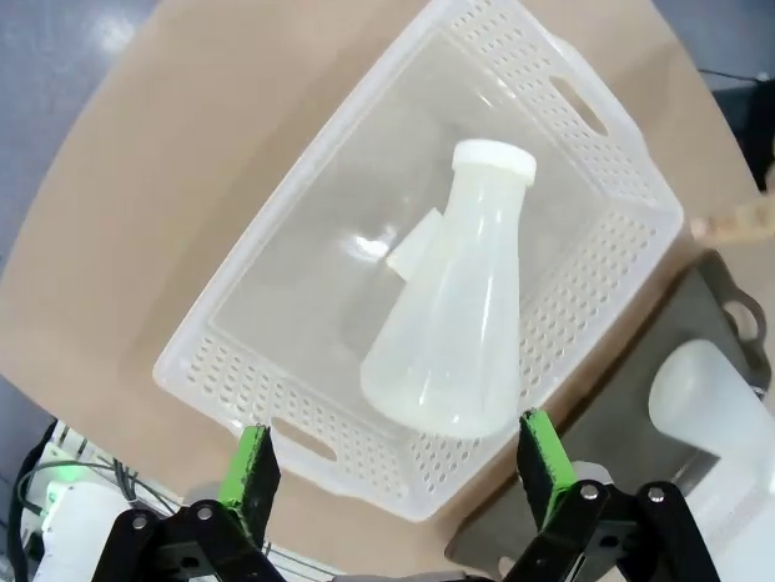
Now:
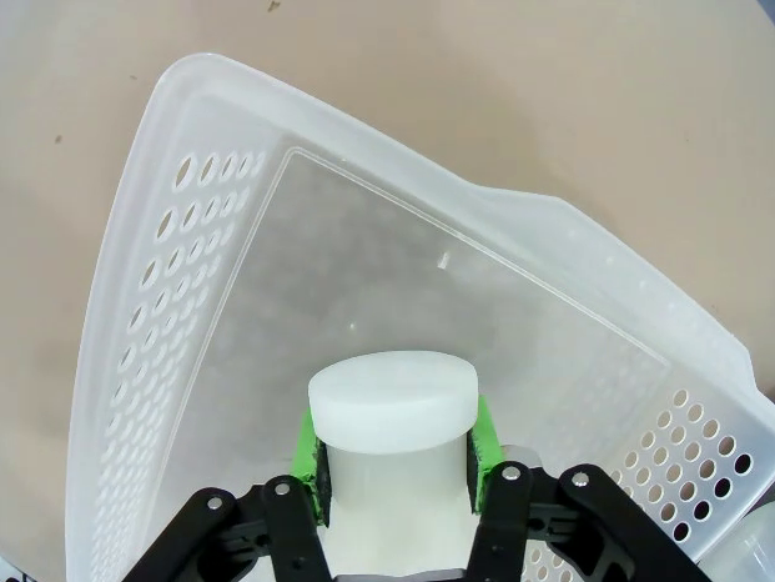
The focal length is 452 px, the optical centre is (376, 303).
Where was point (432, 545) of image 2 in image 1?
[504, 221]
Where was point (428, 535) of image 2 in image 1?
[502, 214]
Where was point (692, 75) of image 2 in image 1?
[607, 43]
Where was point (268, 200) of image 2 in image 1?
[410, 65]
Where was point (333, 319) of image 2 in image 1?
[433, 131]
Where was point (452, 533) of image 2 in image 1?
[512, 218]
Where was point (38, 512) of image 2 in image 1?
[136, 311]
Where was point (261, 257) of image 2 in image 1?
[401, 93]
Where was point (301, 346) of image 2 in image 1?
[414, 144]
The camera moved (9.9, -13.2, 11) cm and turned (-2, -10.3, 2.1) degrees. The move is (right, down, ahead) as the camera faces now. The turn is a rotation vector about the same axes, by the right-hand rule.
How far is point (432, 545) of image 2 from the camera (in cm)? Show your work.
Match in image 1: (504, 221)
Lens distortion: too large to triangulate
Depth by eye ≈ 12.2 cm
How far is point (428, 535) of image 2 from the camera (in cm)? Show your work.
Match in image 1: (502, 214)
Lens distortion: too large to triangulate
Depth by eye ≈ 12.2 cm
